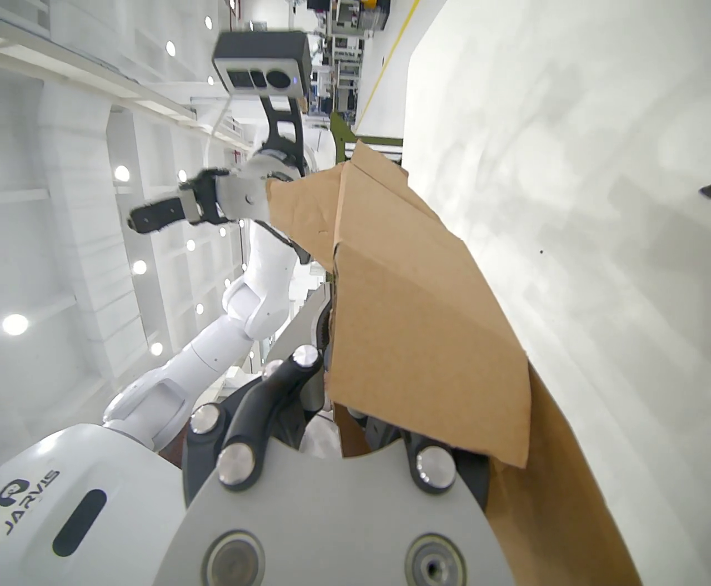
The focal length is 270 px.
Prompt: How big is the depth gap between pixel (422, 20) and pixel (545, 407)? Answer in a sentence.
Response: From the camera, pixel (422, 20) is more distant than pixel (545, 407) by 6.1 ft.

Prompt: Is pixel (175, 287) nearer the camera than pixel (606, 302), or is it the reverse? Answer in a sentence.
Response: Of pixel (175, 287) and pixel (606, 302), the shallower in depth is pixel (606, 302).

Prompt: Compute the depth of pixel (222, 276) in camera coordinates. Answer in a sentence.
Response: The range from the camera to pixel (222, 276) is 21.7 ft.

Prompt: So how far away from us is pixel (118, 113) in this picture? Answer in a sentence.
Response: The distance between the lens and pixel (118, 113) is 13.3 ft.

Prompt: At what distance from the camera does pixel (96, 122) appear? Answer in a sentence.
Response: Pixel (96, 122) has a depth from the camera of 12.1 ft.

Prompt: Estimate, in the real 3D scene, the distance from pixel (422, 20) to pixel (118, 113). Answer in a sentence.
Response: Measured point to point, pixel (422, 20) and pixel (118, 113) are 16.1 ft apart.

